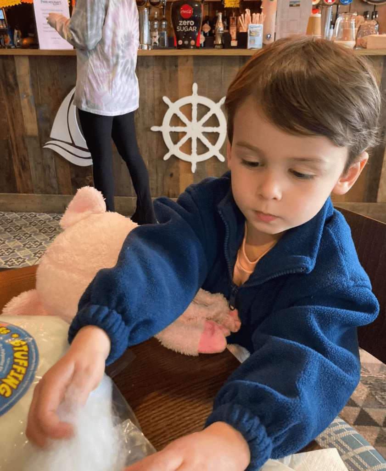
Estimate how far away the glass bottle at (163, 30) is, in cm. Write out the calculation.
Edges: (163, 17), (163, 47)
Physical span ≈ 19.6 cm
Span in pixels = 47 − 17 = 30 px
Focal length ≈ 390 px
Depth = focal length × physical span ÷ span in pixels = 390 × 19.6 ÷ 30 = 254.8 cm
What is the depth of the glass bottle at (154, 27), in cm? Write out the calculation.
Edges: (155, 10), (156, 46)
Physical span ≈ 23.5 cm
Span in pixels = √((156 − 155)² + (46 − 10)²) = 36 px
Depth = focal length × physical span ÷ span in pixels = 390 × 23.5 ÷ 36 = 254.6 cm
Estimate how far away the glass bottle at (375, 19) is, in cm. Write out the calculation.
Edges: (376, 10), (377, 33)
Physical span ≈ 16.7 cm
Span in pixels = √((377 − 376)² + (33 − 10)²) = 23 px
Depth = focal length × physical span ÷ span in pixels = 390 × 16.7 ÷ 23 = 283.2 cm
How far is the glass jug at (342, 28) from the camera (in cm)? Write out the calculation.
Edges: (349, 12), (344, 46)
Physical span ≈ 19.5 cm
Span in pixels = √((349 − 344)² + (46 − 12)²) = 34 px
Depth = focal length × physical span ÷ span in pixels = 390 × 19.5 ÷ 34 = 223.7 cm
